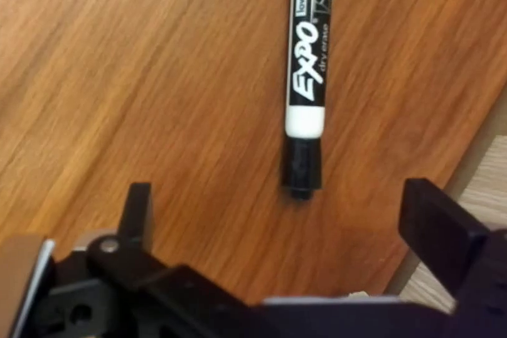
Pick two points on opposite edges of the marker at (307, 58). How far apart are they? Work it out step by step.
Actual size ≈ 1.7 cm
Opposite edges: (288, 58), (328, 60)
Size in the image = √((328 − 288)² + (60 − 58)²) = 40 px
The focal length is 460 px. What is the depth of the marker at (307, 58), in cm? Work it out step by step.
Distance from the camera = focal length × actual size ÷ size in the image = 460 × 1.7 ÷ 40 = 19.6 cm
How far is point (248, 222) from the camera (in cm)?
21.5
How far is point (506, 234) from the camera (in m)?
0.113
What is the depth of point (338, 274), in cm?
22.3
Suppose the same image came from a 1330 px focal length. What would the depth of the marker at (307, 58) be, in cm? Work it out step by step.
Distance from the camera = focal length × actual size ÷ size in the image = 1330 × 1.7 ÷ 40 = 56.5 cm
